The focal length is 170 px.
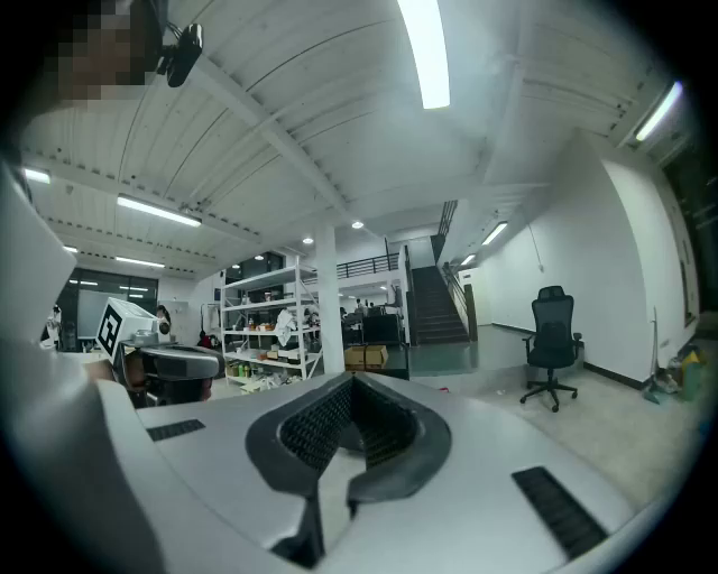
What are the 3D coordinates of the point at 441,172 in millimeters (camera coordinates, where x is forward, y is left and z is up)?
(1839, -1167, 1604)

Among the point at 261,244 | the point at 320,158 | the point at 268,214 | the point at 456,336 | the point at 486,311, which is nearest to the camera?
the point at 320,158

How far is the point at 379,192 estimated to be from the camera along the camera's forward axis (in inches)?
90.17

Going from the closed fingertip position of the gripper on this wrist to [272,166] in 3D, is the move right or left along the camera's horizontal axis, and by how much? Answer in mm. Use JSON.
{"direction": "left", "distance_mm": 952}

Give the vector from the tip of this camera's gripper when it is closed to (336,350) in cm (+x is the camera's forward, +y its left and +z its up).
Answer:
(229.2, 25.9, -80.6)

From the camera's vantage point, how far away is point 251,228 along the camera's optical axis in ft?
9.276

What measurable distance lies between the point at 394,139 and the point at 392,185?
0.769 metres

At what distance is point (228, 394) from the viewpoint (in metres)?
2.236

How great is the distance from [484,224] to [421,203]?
231.0 centimetres

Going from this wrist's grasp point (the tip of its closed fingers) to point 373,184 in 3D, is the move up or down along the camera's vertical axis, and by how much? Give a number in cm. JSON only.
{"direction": "up", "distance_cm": 154.9}

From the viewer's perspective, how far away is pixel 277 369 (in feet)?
9.544

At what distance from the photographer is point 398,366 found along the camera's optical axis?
2559 mm

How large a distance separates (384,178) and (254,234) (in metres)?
2.654

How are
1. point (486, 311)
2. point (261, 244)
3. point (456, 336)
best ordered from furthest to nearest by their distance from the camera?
1. point (486, 311)
2. point (456, 336)
3. point (261, 244)

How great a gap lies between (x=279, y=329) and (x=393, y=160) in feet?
8.386

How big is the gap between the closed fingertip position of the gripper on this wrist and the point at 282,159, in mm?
2254

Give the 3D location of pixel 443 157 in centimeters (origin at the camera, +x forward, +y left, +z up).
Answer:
(158.8, -108.2, 162.6)

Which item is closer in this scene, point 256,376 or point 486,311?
point 256,376

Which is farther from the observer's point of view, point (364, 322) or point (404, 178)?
point (364, 322)

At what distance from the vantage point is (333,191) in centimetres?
209.8

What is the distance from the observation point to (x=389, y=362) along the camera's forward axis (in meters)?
2.788

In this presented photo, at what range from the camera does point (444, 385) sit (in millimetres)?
1860

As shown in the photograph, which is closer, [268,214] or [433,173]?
[433,173]

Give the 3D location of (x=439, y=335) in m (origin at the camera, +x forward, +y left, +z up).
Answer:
(3.861, -2.104, -1.089)

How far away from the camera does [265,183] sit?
184.0 centimetres

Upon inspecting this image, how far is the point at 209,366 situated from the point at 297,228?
3.081m

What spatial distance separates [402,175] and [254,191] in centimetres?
201.5
